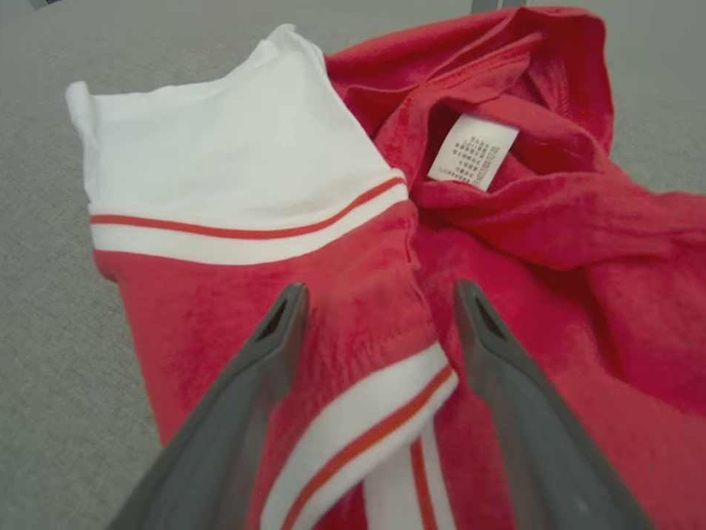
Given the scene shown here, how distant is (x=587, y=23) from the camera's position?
0.502 ft

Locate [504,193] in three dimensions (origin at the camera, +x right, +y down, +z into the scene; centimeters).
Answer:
(5.5, -2.6, 12.9)

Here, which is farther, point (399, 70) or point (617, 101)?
point (617, 101)

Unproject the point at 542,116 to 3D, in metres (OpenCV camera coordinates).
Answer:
(0.078, -0.061, 0.145)

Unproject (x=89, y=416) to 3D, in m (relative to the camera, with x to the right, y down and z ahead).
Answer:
(-0.103, 0.059, 0.141)

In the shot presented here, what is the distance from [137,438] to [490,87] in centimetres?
20.0

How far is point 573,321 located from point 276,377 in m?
0.104

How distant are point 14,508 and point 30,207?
0.150 metres

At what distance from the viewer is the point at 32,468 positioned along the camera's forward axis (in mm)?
135

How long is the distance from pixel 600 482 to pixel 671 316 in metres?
0.076

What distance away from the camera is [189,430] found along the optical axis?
0.207 feet

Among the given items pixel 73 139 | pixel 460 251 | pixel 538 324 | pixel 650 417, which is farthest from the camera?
pixel 73 139

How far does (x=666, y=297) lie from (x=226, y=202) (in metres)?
0.151

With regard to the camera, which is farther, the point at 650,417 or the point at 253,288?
the point at 253,288

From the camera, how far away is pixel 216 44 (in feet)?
0.954

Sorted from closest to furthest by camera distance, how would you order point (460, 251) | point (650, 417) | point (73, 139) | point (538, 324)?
point (650, 417) → point (538, 324) → point (460, 251) → point (73, 139)

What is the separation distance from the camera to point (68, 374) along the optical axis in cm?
15.0

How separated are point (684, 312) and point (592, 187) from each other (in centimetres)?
4.6

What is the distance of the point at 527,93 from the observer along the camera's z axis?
0.547 ft

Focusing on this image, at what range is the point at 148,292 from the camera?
124mm

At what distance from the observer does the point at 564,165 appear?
0.146 meters

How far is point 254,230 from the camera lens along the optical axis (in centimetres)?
13.7
